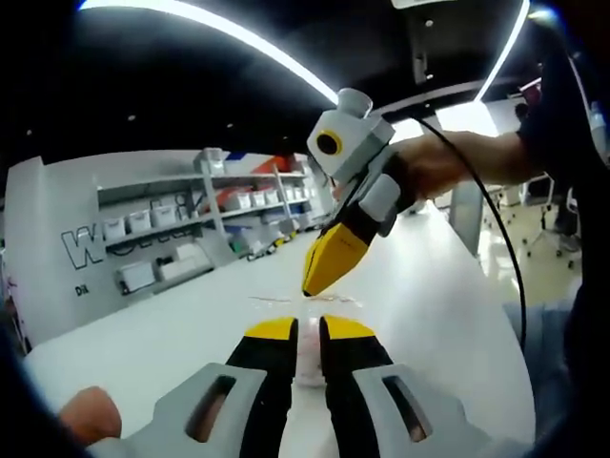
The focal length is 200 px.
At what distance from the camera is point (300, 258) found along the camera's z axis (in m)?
0.72

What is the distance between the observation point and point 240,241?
272.3cm

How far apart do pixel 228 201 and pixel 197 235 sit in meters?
0.66

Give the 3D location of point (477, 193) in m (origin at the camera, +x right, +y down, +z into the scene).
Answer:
(0.675, -0.145, 0.587)

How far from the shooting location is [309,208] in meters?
4.62

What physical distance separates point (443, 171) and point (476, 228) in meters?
0.61

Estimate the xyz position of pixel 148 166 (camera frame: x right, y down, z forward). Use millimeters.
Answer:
(-2303, -902, 2112)

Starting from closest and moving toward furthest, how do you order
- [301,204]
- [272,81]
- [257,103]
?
[272,81], [257,103], [301,204]

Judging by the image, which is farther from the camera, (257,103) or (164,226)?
(257,103)

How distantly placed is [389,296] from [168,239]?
2.77 m

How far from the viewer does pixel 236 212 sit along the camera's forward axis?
267.0cm

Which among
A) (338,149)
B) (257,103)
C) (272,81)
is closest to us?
(338,149)

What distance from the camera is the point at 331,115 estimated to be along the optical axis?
0.17 m

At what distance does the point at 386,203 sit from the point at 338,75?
367.2 centimetres

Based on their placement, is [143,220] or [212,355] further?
[143,220]

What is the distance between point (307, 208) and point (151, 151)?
344.3 cm

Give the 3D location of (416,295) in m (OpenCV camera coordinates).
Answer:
(0.140, 0.085, 0.226)

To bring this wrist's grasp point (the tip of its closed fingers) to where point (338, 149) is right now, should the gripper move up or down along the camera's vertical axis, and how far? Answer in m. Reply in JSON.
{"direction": "up", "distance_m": 0.125}

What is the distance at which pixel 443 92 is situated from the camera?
130.77 inches

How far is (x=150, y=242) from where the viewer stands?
1972mm

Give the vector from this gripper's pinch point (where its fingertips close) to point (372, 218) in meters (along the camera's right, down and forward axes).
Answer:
(0.049, -0.059, 0.018)

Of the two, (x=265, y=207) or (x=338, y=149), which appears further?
(x=265, y=207)

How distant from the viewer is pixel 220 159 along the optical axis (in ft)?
8.52

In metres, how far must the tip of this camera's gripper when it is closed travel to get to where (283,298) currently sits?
0.27

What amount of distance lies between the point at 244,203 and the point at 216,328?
2.73 m

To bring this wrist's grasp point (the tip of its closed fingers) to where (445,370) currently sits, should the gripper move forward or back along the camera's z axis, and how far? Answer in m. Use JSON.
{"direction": "back", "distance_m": 0.027}

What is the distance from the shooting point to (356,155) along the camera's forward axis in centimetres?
17.4
